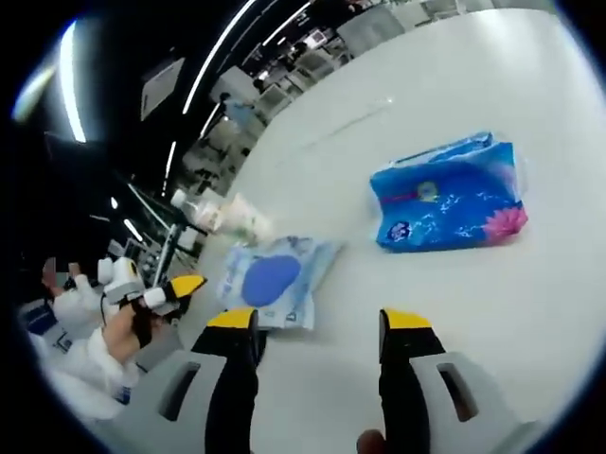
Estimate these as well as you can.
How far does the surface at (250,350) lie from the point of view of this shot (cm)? approximately 7 cm
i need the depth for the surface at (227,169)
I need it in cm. approximately 459 cm
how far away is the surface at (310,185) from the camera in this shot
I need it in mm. approximately 327 mm
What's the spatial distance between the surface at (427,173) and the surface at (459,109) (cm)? approximately 14 cm
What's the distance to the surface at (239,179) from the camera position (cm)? approximately 81 cm
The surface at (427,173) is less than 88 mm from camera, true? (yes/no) no
